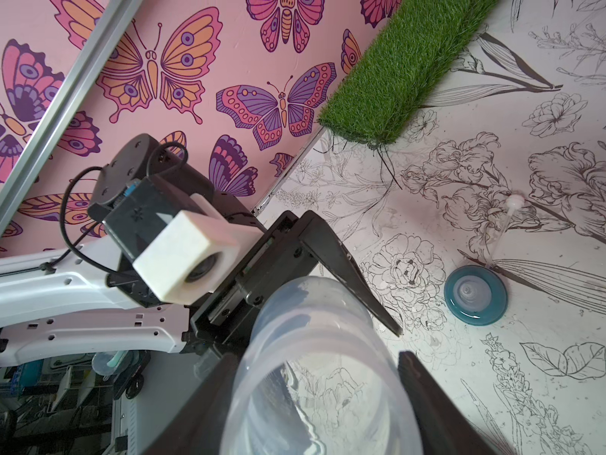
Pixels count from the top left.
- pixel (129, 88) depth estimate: 480 mm
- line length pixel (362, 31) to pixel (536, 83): 403 mm
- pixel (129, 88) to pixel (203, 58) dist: 142 mm
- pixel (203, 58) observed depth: 500 mm
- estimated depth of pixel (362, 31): 600 mm
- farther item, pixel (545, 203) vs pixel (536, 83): pixel (536, 83)
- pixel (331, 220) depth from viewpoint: 503 mm
